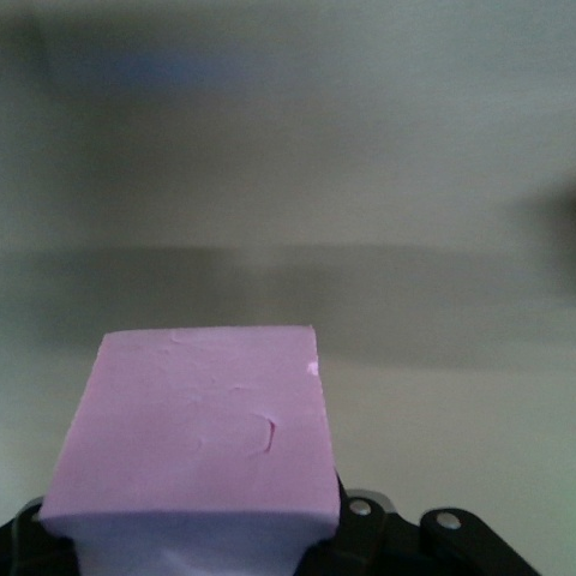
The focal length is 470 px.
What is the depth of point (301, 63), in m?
0.162
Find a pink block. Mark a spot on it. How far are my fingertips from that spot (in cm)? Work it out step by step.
Where the fingertips would meet: at (217, 459), depth ≈ 16.4 cm
Pink block: at (195, 461), depth ≈ 10.2 cm
Ahead = object depth - fingertip depth = 10.2 - 16.4 = -6.2 cm
Right of the fingertips ≈ -0.1 cm
Down from the fingertips ≈ -2.2 cm
Distance = sqrt(ahead^2 + right^2 + down^2) = sqrt((-6.2)^2 + (-0.1)^2 + (-2.2)^2) = 6.6 cm
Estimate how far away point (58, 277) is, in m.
0.234
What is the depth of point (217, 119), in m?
0.177
